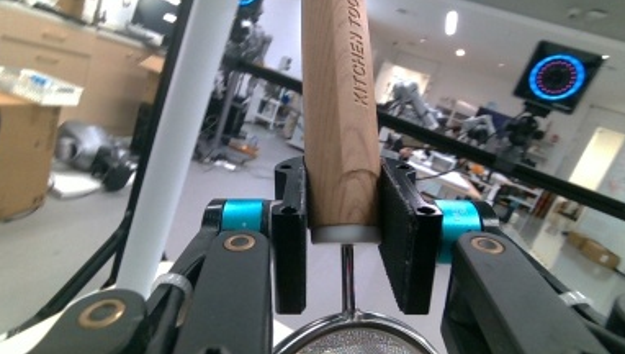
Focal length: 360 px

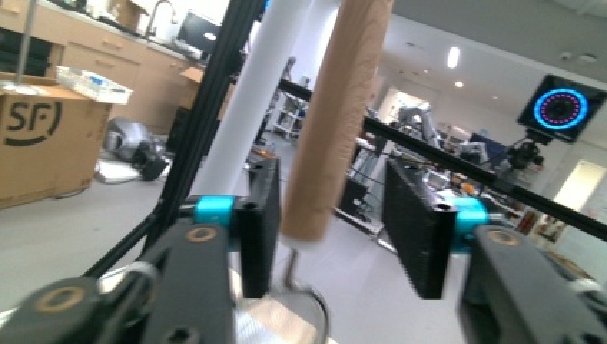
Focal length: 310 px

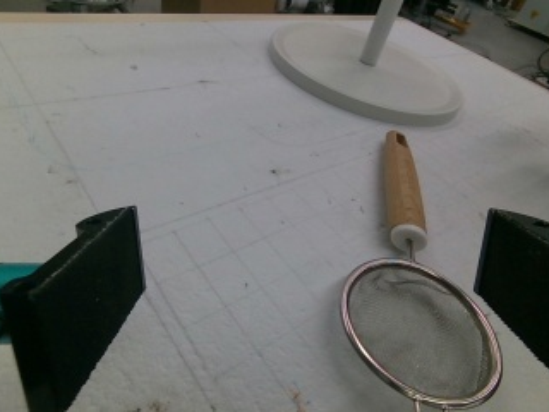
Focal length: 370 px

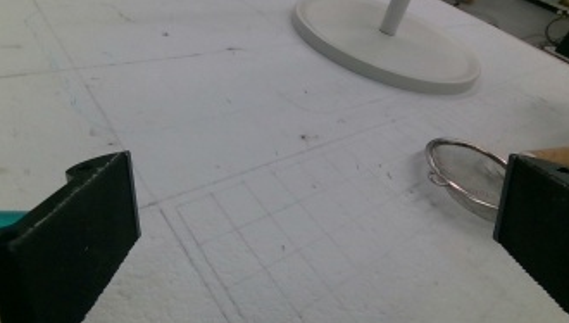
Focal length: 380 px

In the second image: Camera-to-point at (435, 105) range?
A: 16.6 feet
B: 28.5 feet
A
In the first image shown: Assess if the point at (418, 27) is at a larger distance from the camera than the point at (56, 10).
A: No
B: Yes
B
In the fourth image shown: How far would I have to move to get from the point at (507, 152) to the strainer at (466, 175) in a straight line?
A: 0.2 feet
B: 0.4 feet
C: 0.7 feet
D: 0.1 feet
A
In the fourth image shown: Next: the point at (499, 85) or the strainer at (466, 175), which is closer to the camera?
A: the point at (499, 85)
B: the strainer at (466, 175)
B
